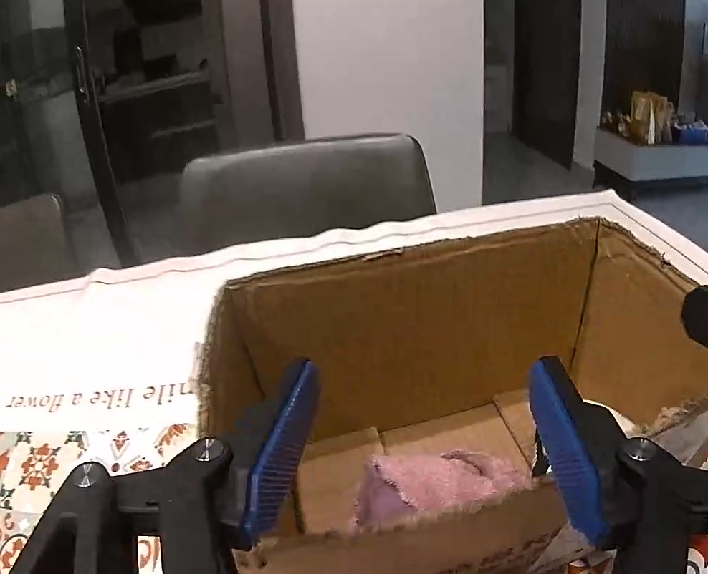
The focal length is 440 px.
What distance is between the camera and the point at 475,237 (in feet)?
0.768

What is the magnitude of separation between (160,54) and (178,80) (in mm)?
398

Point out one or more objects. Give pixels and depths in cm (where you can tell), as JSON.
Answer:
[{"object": "cardboard box", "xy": [415, 332], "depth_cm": 25.5}, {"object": "pink cloth", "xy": [429, 482]}]

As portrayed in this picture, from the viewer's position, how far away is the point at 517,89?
3.075 m

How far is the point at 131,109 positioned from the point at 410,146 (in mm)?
3005

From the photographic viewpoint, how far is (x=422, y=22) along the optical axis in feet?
3.707

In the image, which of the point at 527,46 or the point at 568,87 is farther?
the point at 527,46

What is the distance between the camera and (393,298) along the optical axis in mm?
240

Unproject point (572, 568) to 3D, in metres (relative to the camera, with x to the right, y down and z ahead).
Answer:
(0.120, 0.172, 0.198)

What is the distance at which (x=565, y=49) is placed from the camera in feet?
7.553

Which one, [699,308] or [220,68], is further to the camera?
[220,68]

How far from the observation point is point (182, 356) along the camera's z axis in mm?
408

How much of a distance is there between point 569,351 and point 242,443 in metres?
0.274

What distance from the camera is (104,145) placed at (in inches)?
50.92

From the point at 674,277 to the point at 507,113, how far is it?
11.489 feet

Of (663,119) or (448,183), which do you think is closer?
(448,183)

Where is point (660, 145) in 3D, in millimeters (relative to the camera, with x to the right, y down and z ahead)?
(1582, -729, 1808)

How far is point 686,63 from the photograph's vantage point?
6.246 ft
